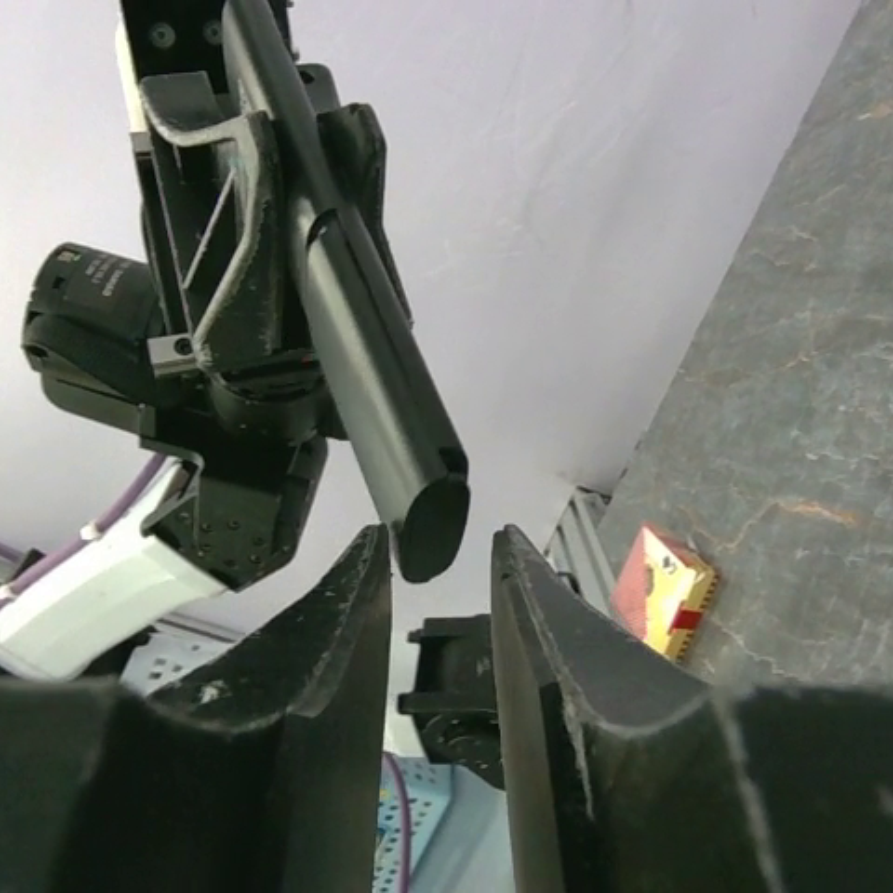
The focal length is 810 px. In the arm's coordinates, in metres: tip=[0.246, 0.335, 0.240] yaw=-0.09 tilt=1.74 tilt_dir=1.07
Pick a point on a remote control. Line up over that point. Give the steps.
Remote control: pixel (356, 356)
Spot straight below the gripper: (441, 539)
Gap right in the image ≈ 0.023 m (as if seen from straight overhead; perspective puts the point's pixel left of the landing spot)
Gap up in the image ≈ 0.015 m
Image right, in the arm's axes = (cos(yaw), sin(yaw)) = (cos(-0.09), sin(-0.09)) = (0.996, -0.090)
Image up, in the arm's axes = (-sin(yaw), cos(yaw)) = (0.090, 0.996)
Move = gap right × image right + gap up × image up = 0.023 × (0.996, -0.090) + 0.015 × (0.090, 0.996) = (0.024, 0.013) m
New position = tip + move = (0.246, 0.335) + (0.024, 0.013) = (0.270, 0.348) m
Distance to move = √(0.024² + 0.013²) = 0.027 m
Already lined up (within 0.02 m)? 0.027 ≥ 0.02, so no
